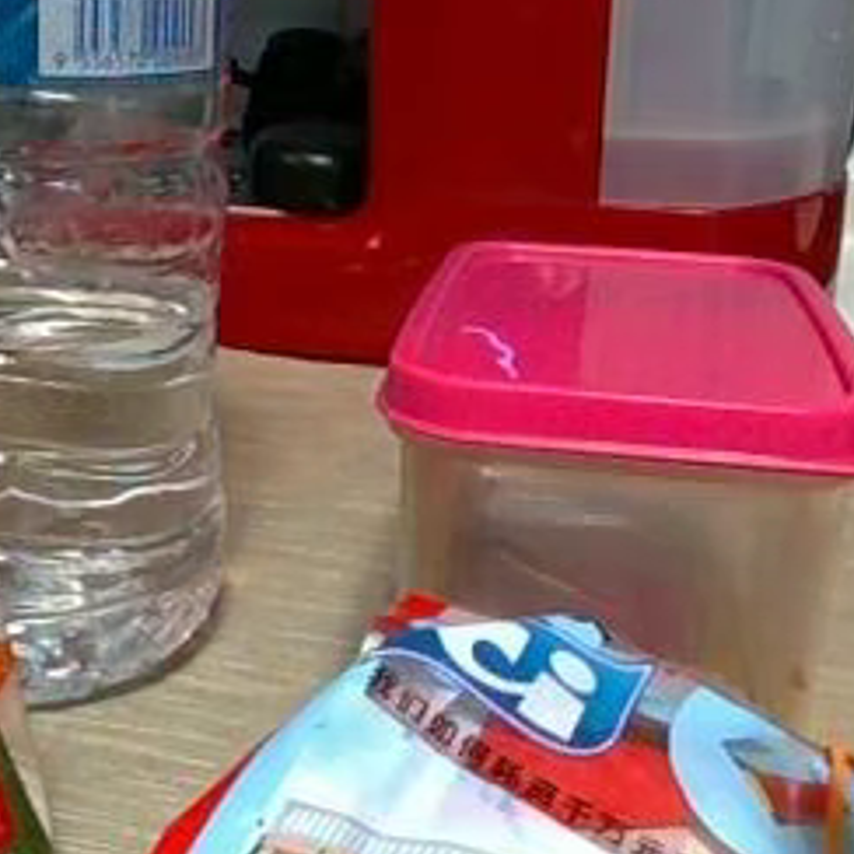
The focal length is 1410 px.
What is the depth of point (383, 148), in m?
0.402
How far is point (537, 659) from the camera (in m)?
0.141
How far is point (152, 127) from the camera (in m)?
0.198
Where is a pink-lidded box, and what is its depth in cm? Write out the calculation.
Location: (638, 432)
Edges: (395, 358), (842, 511)
Apparent span = √((842 − 395)² + (511 − 358)²) = 472 px
Real span ≈ 5.9 cm
Distance from the camera = focal length × real span ÷ apparent span = 1410 × 5.9 ÷ 472 = 17.6 cm
